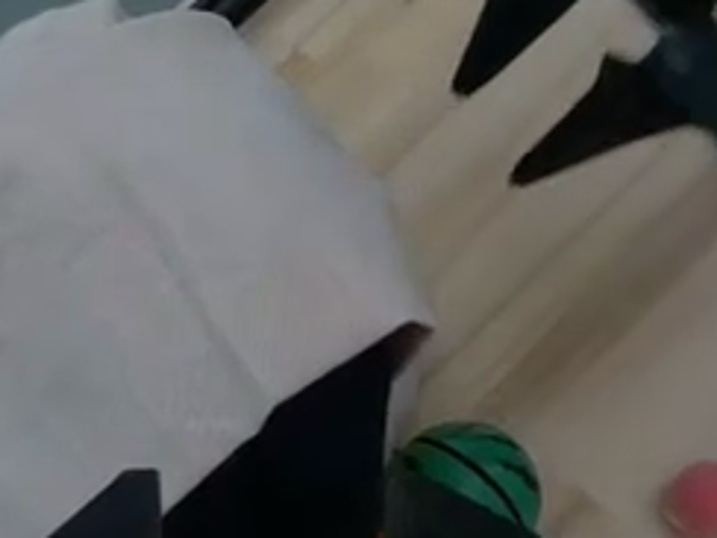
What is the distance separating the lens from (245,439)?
24.1cm

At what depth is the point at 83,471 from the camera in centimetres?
26.5

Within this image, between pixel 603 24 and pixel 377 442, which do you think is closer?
pixel 377 442

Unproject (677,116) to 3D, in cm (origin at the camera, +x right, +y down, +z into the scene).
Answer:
(11.8, -5.7, 39.3)

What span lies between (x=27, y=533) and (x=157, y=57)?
0.521ft

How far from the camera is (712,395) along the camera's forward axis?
18.07 inches

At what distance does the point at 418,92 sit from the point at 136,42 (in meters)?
0.243

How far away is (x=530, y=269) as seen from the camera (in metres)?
0.489

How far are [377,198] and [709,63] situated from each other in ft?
0.433

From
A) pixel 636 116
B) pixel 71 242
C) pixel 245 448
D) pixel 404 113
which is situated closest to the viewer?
pixel 245 448

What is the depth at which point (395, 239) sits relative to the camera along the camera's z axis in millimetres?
274

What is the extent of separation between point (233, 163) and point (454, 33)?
306 mm

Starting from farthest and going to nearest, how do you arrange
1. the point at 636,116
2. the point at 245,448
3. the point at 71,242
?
the point at 636,116
the point at 71,242
the point at 245,448

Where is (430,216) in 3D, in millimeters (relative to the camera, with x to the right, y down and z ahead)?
(34, -26, 503)

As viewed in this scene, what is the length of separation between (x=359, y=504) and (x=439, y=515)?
0.190m

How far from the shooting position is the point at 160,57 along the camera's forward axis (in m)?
0.314

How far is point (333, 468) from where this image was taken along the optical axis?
0.267m

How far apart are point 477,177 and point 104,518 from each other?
1.441 ft

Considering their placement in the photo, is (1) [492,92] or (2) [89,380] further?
(1) [492,92]

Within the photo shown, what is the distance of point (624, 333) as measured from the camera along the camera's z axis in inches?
18.62

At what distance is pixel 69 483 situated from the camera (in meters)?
0.268

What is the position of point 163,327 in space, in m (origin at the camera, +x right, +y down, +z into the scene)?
(-0.054, 0.016, 0.258)
